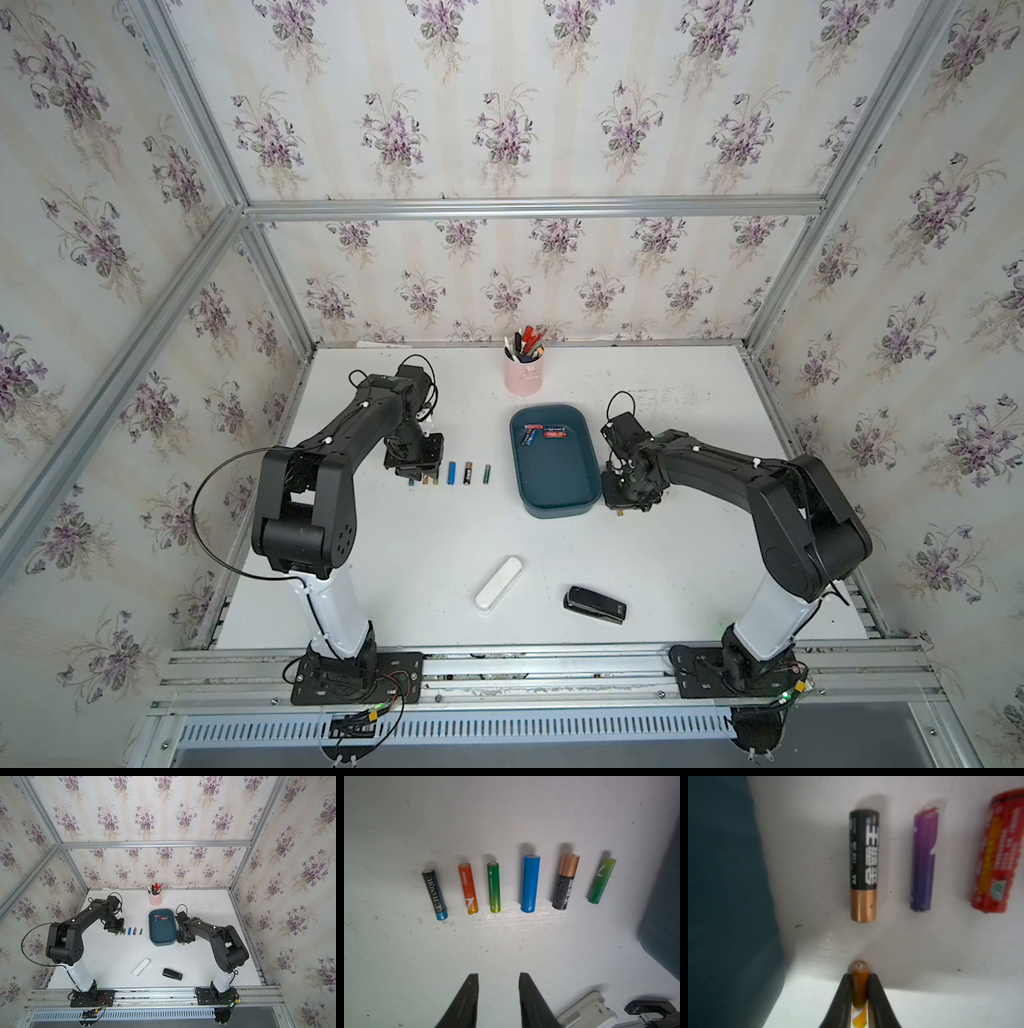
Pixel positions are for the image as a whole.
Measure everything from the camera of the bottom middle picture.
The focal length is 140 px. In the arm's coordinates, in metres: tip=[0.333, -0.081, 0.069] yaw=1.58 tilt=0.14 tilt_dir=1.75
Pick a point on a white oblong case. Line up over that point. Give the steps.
White oblong case: at (588, 1012)
Spot straight below the gripper: (492, 925)
Gap right in the image ≈ 0.147 m
Gap up in the image ≈ -0.159 m
Image right, in the arm's axes = (cos(yaw), sin(yaw)) = (cos(1.58), sin(1.58)) = (-0.009, 1.000)
Image up, in the arm's axes = (-sin(yaw), cos(yaw)) = (-1.000, -0.009)
Move = gap right × image right + gap up × image up = 0.147 × (-0.009, 1.000) + (-0.159) × (-1.000, -0.009) = (0.158, 0.148) m
Target = tip + move = (0.333, -0.081) + (0.158, 0.148) = (0.491, 0.067) m
Length of the move = √(0.158² + 0.148²) = 0.216 m
Lined up already (within 0.02 m)? 0.216 ≥ 0.02, so no
